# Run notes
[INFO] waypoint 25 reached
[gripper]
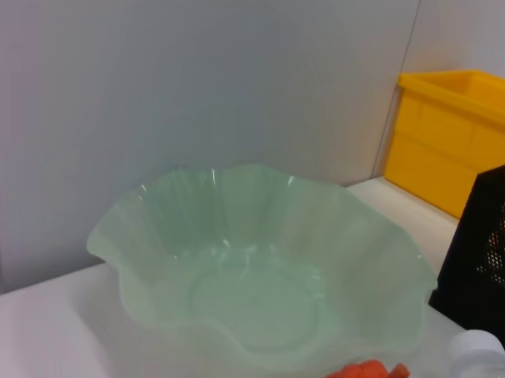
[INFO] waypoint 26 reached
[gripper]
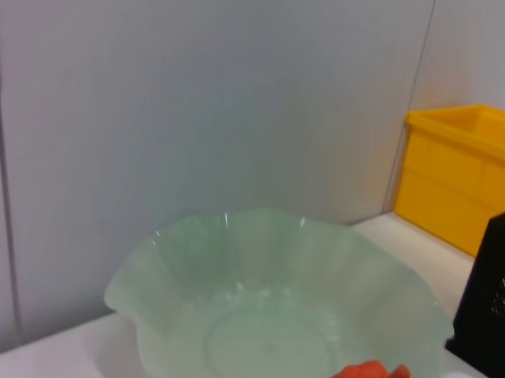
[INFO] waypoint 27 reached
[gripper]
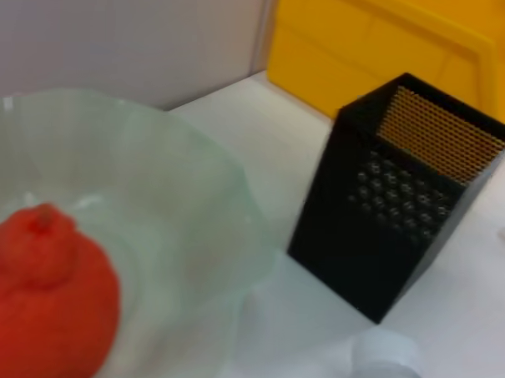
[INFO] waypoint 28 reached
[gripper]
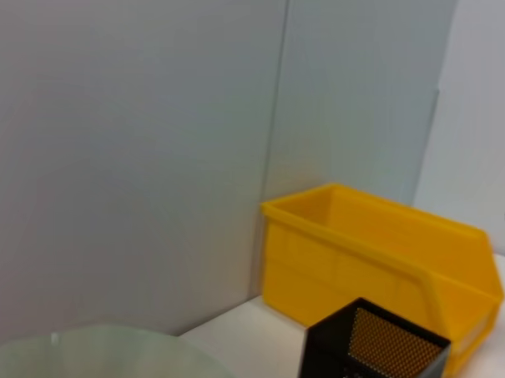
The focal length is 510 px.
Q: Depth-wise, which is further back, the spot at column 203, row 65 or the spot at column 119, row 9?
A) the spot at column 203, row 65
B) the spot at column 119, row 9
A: A
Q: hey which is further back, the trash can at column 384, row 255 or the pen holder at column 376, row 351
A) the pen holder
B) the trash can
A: B
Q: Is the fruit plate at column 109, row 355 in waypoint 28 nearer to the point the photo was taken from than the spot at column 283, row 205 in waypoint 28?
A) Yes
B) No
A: A
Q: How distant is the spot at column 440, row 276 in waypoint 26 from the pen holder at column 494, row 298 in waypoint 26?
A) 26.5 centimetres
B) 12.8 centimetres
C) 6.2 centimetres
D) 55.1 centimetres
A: B
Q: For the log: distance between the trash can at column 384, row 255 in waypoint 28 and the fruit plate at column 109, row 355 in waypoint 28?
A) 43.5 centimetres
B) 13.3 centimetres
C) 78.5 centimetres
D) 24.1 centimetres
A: D
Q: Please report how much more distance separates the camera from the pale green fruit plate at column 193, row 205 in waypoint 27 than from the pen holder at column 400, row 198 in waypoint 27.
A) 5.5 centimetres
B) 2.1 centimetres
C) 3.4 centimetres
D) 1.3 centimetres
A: A
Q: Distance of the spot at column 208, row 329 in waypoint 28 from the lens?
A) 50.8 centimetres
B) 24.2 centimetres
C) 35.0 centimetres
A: A
